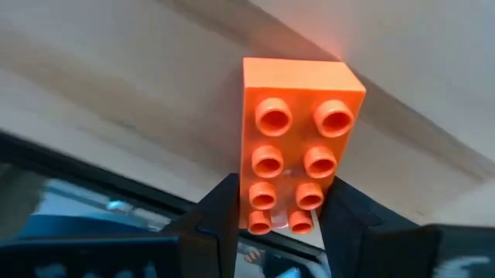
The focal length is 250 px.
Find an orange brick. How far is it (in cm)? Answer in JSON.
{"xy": [298, 116], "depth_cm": 6.8}
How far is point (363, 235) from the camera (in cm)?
6.1
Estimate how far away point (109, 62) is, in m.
0.087
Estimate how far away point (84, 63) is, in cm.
8.8
